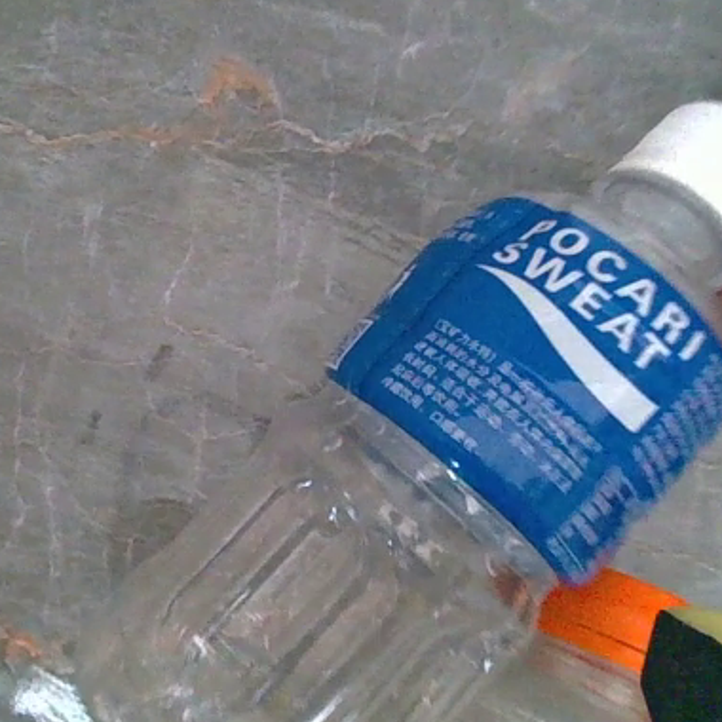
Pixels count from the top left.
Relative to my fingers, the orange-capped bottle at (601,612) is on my right.
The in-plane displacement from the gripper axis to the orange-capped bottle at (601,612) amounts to 63 millimetres right and 32 millimetres down.
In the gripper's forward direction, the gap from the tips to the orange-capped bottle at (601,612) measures 40 millimetres.
